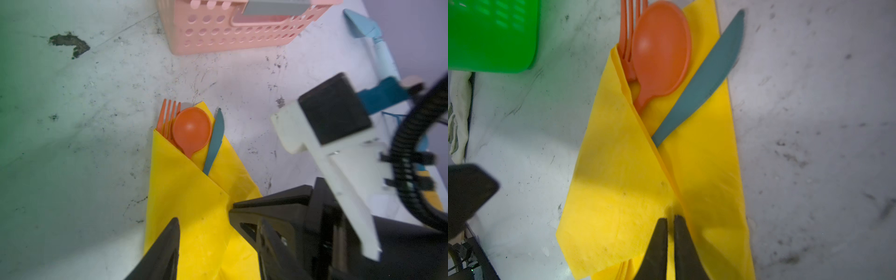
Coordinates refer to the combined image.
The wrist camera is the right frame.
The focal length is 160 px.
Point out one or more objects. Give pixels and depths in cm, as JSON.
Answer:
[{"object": "napkin", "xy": [617, 182], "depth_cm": 10.9}]

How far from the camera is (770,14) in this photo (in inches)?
2.84

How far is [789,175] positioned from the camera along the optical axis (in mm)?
71

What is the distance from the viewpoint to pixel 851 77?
0.06m

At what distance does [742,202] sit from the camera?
0.261ft

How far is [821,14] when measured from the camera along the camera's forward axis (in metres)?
0.06

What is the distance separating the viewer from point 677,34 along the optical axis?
79 mm

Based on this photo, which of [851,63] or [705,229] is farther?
[705,229]

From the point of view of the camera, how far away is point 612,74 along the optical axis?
102mm

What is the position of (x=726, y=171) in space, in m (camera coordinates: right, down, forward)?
(0.029, 0.017, 0.082)

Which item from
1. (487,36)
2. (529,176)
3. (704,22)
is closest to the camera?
(704,22)

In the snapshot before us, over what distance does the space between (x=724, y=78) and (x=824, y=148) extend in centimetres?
5.0

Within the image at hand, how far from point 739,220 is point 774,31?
3.36 inches

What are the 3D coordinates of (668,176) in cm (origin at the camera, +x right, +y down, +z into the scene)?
(0.0, 2.3, 9.5)

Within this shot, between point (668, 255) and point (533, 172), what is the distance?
0.633 feet

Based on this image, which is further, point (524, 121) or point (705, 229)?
point (524, 121)

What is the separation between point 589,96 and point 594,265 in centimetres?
12.8

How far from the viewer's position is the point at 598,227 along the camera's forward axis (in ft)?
0.39
